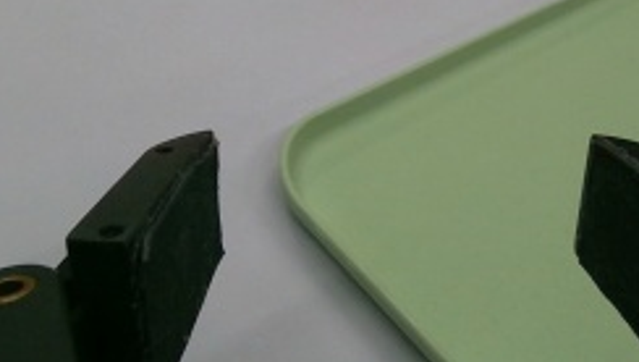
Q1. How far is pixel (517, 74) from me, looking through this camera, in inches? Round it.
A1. approx. 11 inches

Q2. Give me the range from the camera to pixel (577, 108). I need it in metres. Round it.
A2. approx. 0.27 metres

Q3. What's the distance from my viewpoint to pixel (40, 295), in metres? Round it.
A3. approx. 0.07 metres

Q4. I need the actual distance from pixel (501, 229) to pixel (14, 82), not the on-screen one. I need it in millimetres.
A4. approx. 207 millimetres

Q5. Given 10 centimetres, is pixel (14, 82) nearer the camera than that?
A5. no

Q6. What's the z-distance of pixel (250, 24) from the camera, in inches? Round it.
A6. approx. 11 inches

